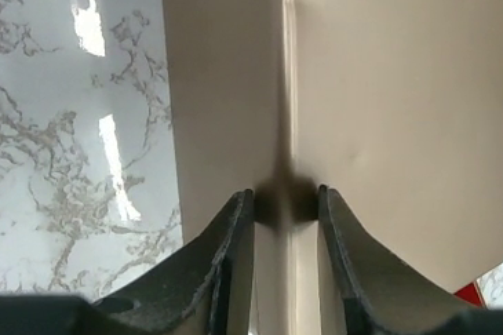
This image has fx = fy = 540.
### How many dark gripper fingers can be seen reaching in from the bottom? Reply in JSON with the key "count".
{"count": 2}

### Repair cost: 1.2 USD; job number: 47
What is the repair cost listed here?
The repair cost is 1.2 USD.

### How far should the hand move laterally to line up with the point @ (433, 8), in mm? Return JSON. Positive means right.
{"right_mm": 42}

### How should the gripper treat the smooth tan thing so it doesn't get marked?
Grip gently, avoid scraping it

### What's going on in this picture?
A dark gripper is held close to a smooth tan object with a raised ridge or fold, with a white marble-patterned surface beside it.

